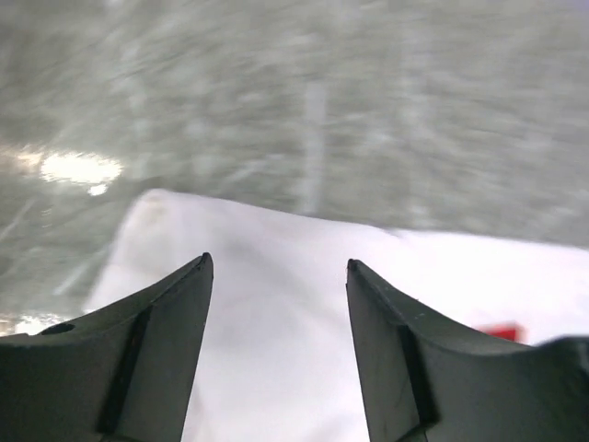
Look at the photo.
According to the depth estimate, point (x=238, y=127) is 10 in from the camera.
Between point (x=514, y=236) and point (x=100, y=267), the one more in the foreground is point (x=100, y=267).
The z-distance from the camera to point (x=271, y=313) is 11 in.
